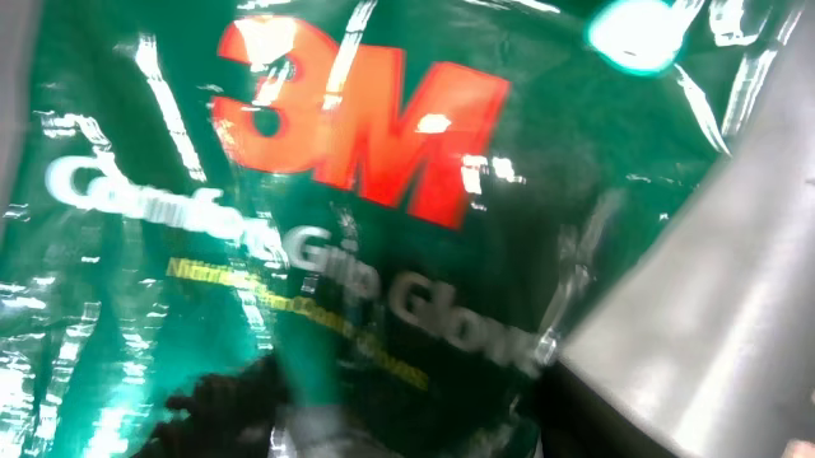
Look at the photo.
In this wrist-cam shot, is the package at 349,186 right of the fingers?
no

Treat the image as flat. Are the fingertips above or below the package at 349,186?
below

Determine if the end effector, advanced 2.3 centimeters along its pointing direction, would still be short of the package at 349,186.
yes

